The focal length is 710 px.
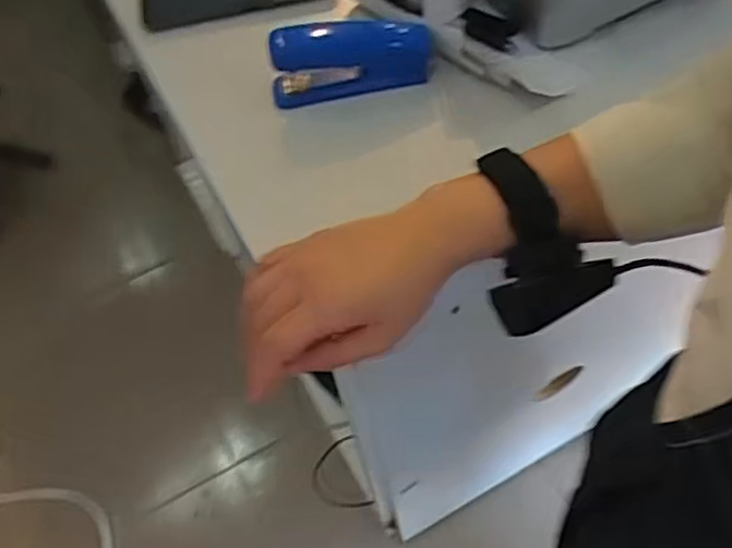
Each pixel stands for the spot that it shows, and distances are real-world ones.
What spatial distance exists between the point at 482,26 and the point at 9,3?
140.4 cm

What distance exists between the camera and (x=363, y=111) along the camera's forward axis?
542mm

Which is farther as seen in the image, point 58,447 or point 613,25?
point 58,447

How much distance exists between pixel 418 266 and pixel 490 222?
0.155 feet

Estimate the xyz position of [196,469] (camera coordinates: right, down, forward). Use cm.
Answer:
(-35.1, 40.6, 148.9)

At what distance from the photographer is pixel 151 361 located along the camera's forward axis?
1450 millimetres

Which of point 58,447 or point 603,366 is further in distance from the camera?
point 58,447

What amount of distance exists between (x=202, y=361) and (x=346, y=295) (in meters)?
1.143

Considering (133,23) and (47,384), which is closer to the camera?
(133,23)

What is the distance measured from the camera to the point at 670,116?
0.380 metres

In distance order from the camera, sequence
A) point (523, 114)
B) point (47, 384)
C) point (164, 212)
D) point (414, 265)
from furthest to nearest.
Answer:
point (164, 212) > point (47, 384) > point (523, 114) > point (414, 265)

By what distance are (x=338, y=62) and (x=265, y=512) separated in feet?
3.897

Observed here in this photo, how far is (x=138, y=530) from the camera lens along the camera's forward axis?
4.744 feet

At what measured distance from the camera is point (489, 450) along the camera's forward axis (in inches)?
37.12

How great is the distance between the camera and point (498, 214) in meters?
0.388

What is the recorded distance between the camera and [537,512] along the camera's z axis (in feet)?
3.842

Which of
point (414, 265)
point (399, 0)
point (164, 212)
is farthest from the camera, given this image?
point (164, 212)

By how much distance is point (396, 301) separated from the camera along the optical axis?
0.384 metres

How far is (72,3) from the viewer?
5.013 feet

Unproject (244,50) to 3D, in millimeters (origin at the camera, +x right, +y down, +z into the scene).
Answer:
(-101, -187, 596)

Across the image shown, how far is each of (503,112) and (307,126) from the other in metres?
0.149

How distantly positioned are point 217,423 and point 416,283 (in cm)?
120.9

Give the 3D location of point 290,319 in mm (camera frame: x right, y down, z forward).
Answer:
(-40, 24, 380)
